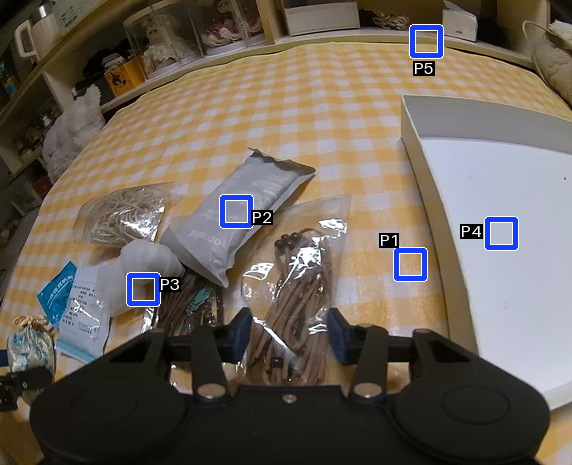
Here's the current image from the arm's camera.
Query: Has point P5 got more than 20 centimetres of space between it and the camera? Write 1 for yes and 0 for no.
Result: 1
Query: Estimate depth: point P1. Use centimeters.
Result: 17.4 centimetres
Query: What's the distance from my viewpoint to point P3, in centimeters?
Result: 17.5 centimetres
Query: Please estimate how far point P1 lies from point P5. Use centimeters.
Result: 54.9 centimetres
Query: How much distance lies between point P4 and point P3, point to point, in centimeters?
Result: 28.1 centimetres
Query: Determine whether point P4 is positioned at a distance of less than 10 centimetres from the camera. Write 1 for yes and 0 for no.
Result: 0
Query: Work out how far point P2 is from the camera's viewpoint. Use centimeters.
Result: 20.1 centimetres
